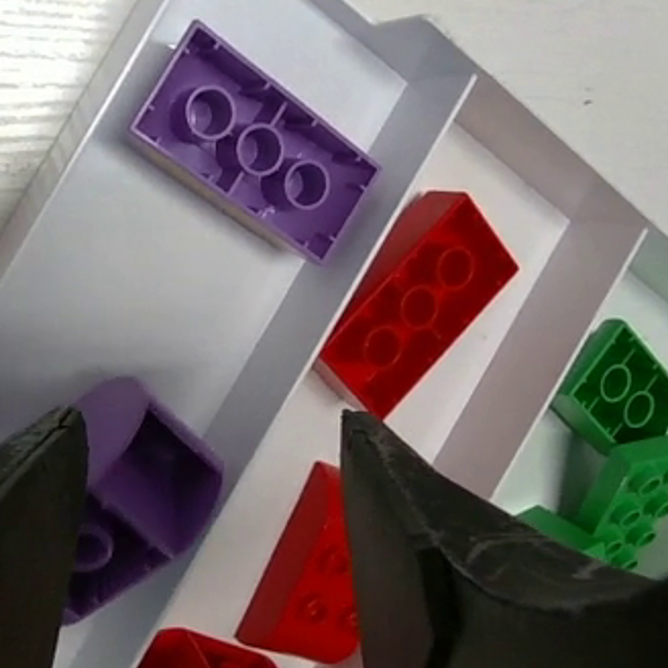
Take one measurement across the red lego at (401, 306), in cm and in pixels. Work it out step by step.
True size: about 6.5 cm
Edge pixels: (332, 383), (482, 217)
Size in pixels = sqrt((482 - 332)^2 + (383 - 217)^2) = 224 px
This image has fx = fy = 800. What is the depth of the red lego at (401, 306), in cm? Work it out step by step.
Depth = focal length * true size / size in pixels = 800 * 6.5 / 224 = 23.2 cm
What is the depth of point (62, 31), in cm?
20.3
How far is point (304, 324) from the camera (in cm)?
22.3
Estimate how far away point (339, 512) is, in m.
0.244
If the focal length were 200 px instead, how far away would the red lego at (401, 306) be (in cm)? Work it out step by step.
Depth = focal length * true size / size in pixels = 200 * 6.5 / 224 = 5.8 cm
